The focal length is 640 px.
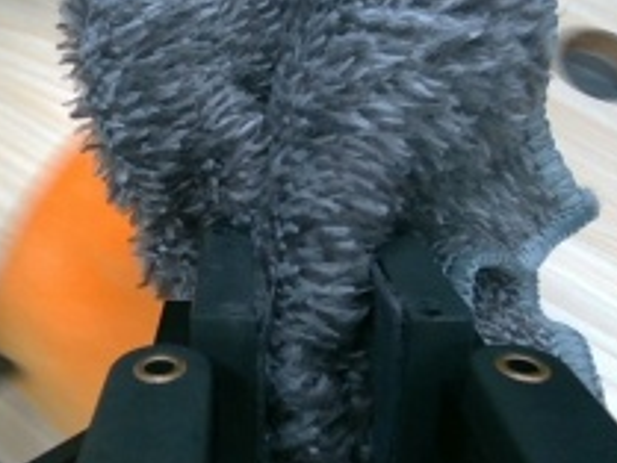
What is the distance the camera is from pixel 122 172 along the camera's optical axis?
3.54 inches

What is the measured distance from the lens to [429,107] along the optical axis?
0.09m

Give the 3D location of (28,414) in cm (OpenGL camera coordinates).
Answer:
(-10.1, -6.6, -22.2)

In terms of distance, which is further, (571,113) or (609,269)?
(571,113)

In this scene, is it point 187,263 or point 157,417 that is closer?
point 157,417

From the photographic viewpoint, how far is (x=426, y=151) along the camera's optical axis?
0.09 m

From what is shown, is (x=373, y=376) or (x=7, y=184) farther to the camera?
(x=7, y=184)

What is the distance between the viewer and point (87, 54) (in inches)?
3.46

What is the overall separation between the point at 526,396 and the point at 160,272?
53 millimetres

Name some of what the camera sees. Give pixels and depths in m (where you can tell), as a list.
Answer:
- grey fuzzy cloth [317,92]: 0.086 m
- orange ball [66,281]

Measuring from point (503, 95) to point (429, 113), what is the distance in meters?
0.01

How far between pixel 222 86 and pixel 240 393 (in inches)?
1.66

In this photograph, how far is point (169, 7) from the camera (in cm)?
8.8

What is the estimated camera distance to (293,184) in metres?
0.09

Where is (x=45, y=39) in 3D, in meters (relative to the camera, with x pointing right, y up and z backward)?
(-0.130, 0.095, -0.306)

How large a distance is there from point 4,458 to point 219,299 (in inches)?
7.14

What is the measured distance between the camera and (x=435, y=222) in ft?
0.32

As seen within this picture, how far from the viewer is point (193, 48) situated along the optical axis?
8.9 cm
